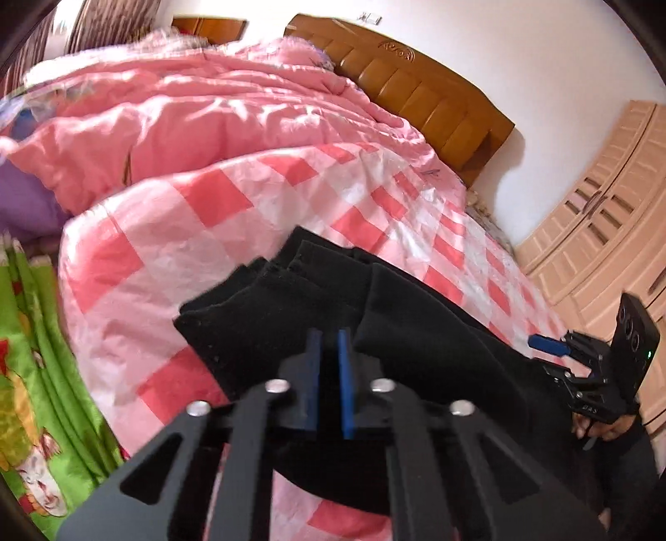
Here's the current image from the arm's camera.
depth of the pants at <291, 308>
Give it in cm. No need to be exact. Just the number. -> 14
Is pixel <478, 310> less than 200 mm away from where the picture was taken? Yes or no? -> no
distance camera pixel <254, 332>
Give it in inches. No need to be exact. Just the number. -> 5
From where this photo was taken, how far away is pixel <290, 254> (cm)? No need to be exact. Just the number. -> 19
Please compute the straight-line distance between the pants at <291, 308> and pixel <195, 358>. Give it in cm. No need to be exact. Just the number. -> 6
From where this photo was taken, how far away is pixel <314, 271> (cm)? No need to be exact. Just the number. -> 17
